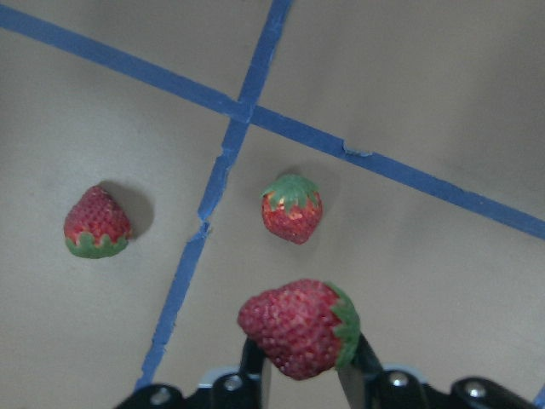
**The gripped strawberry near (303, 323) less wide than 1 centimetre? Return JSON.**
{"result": false}

